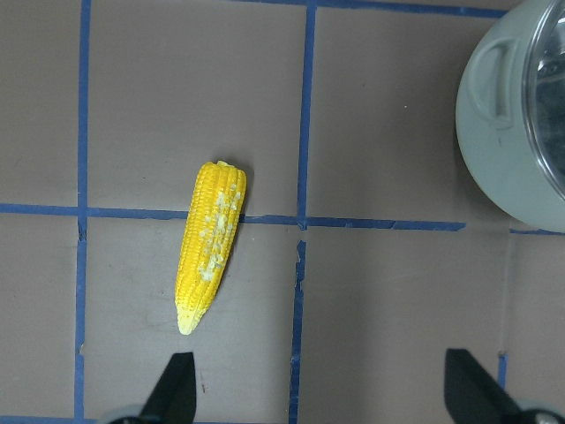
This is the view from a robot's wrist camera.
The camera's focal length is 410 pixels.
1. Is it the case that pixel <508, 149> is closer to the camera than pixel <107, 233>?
Yep
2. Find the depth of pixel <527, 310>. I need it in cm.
48.0 cm
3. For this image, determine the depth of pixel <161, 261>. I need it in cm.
45.8 cm
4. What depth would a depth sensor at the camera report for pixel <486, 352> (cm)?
48.3 cm
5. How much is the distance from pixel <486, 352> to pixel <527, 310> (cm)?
6.8 cm
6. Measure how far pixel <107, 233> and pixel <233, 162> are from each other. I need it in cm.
15.9 cm
